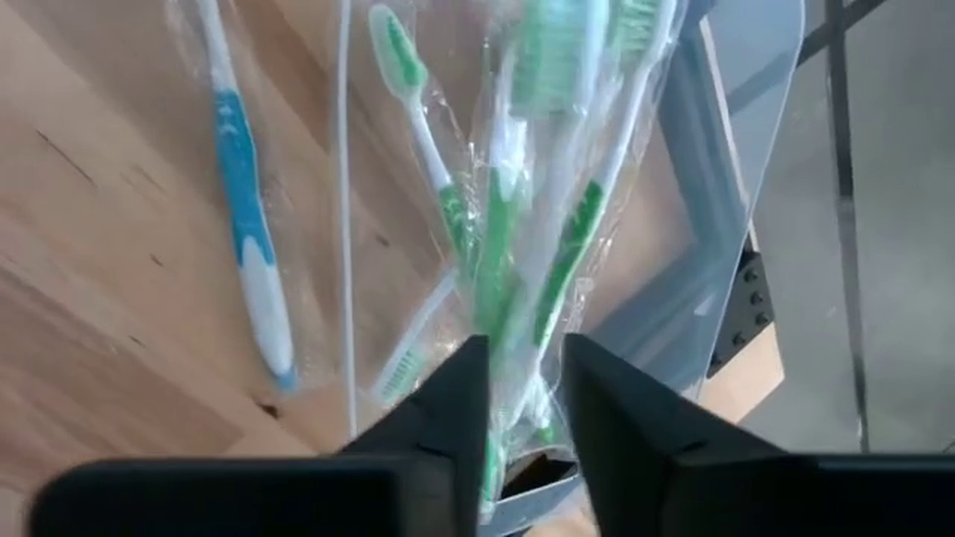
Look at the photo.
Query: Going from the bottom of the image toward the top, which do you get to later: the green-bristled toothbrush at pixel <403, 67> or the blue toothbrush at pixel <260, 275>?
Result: The green-bristled toothbrush
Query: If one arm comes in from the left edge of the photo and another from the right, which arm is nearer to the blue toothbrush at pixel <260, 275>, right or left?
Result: Left
